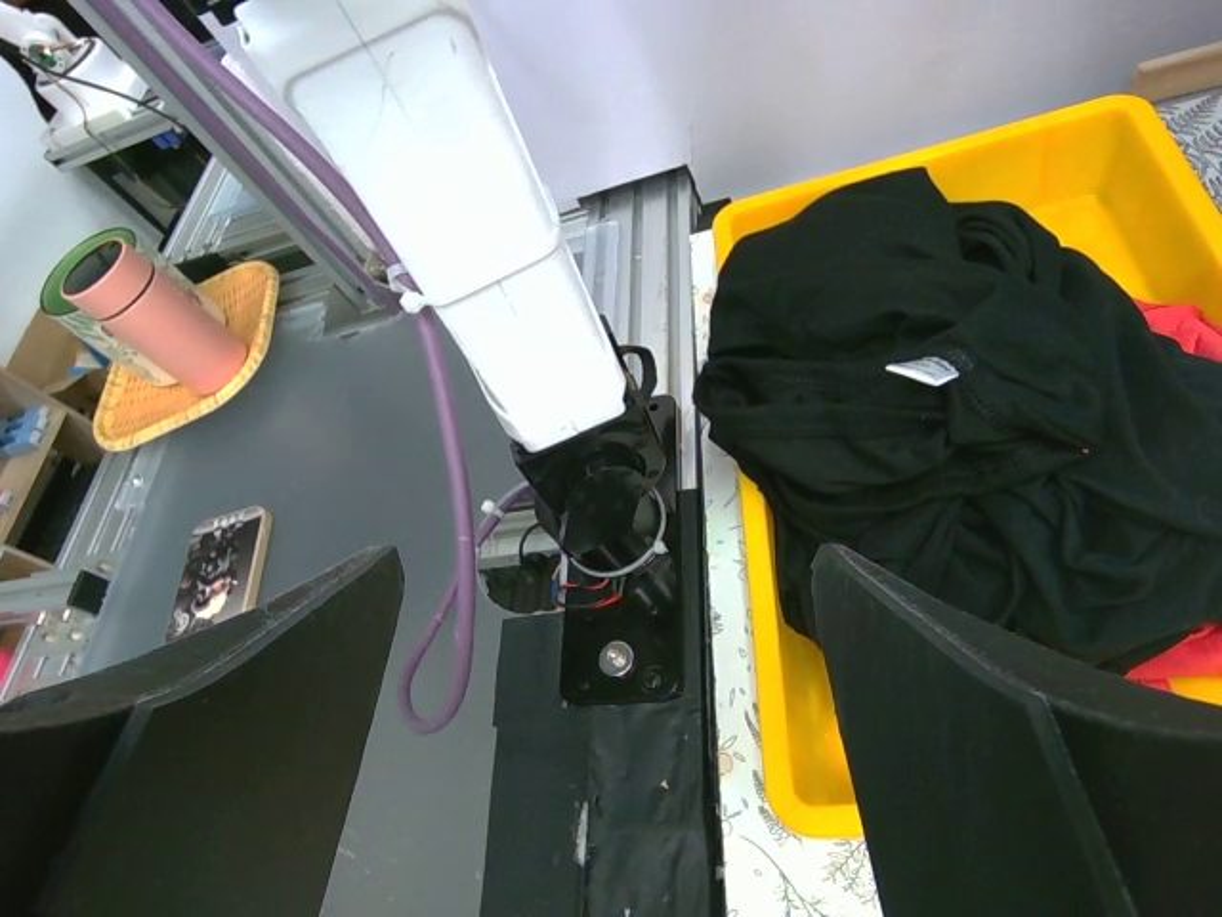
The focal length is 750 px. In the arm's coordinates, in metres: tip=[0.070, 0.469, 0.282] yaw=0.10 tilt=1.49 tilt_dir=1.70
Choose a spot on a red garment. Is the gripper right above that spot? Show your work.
Red garment: pixel (1186, 660)
Spot straight below the gripper: (780, 780)
Offset right in the picture ≈ 0.164 m
Offset up in the picture ≈ 0.039 m
Picture right, in the arm's axes = (cos(yaw), sin(yaw)) = (cos(0.10), sin(0.10)) = (0.995, 0.100)
Picture up, in the arm's axes = (-sin(yaw), cos(yaw)) = (-0.100, 0.995)
Move = offset right · picture right + offset up · picture up = 0.164 · (0.995, 0.100) + 0.039 · (-0.100, 0.995) = (0.159, 0.055) m
Target = tip + move = (0.070, 0.469) + (0.159, 0.055) = (0.229, 0.524) m
Distance to move = √(0.159² + 0.055²) = 0.168 m
Lined up (within 0.02 m)? 0.168 ≥ 0.02, so no
